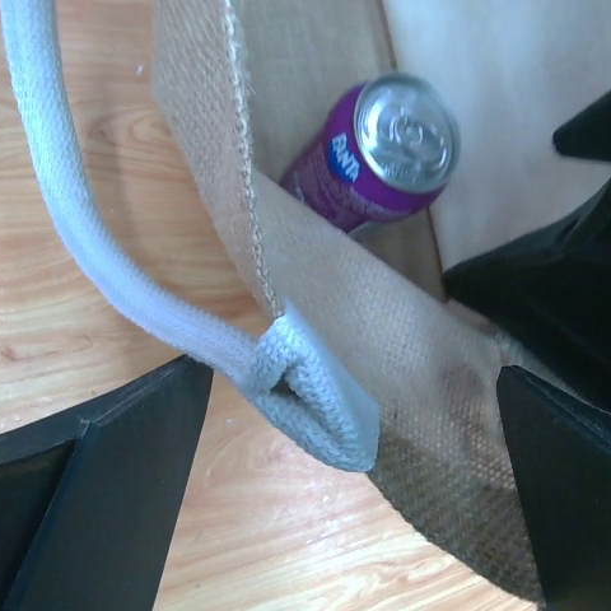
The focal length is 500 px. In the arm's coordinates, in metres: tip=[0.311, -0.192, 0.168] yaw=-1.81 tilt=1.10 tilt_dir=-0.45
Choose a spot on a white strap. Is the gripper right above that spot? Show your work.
White strap: pixel (320, 407)
Going straight down, the gripper lands at: (252, 385)
Error right in the picture: about -0.019 m (as if seen from straight overhead; perspective puts the point's pixel right of the landing spot)
Error up in the picture: about -0.011 m
Picture right, in the arm's axes = (cos(yaw), sin(yaw)) = (cos(-1.81), sin(-1.81)) = (-0.237, -0.972)
Picture up, in the arm's axes = (-sin(yaw), cos(yaw)) = (0.972, -0.237)
Move = error right * picture right + error up * picture up = -0.019 * (-0.237, -0.972) + (-0.011) * (0.972, -0.237) = (-0.006, 0.021) m
Target = tip + move = (0.311, -0.192) + (-0.006, 0.021) = (0.305, -0.171) m
Distance to move = sqrt((-0.006)^2 + 0.021^2) = 0.022 m
Lined up (within 0.02 m)? 0.022 >= 0.02, so no
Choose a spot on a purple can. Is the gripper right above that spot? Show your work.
Purple can: pixel (379, 162)
Going straight down, the gripper lands at: (252, 385)
Error right in the picture: about 0.026 m
Error up in the picture: about 0.092 m
Picture right, in the arm's axes = (cos(yaw), sin(yaw)) = (cos(-1.81), sin(-1.81)) = (-0.237, -0.972)
Picture up, in the arm's axes = (-sin(yaw), cos(yaw)) = (0.972, -0.237)
Move = error right * picture right + error up * picture up = 0.026 * (-0.237, -0.972) + 0.092 * (0.972, -0.237) = (0.083, -0.047) m
Target = tip + move = (0.311, -0.192) + (0.083, -0.047) = (0.394, -0.239) m
Distance to move = sqrt(0.083^2 + (-0.047)^2) = 0.095 m
Lined up (within 0.02 m)? 0.095 >= 0.02, so no
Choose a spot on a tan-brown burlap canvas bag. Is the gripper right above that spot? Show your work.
Tan-brown burlap canvas bag: pixel (252, 73)
Going straight down, the gripper lands at: (252, 385)
Error right in the picture: about -0.016 m
Error up in the picture: about 0.191 m
Picture right, in the arm's axes = (cos(yaw), sin(yaw)) = (cos(-1.81), sin(-1.81)) = (-0.237, -0.972)
Picture up, in the arm's axes = (-sin(yaw), cos(yaw)) = (0.972, -0.237)
Move = error right * picture right + error up * picture up = -0.016 * (-0.237, -0.972) + 0.191 * (0.972, -0.237) = (0.189, -0.030) m
Target = tip + move = (0.311, -0.192) + (0.189, -0.030) = (0.500, -0.222) m
Distance to move = sqrt(0.189^2 + (-0.030)^2) = 0.191 m
Lined up (within 0.02 m)? 0.191 >= 0.02, so no
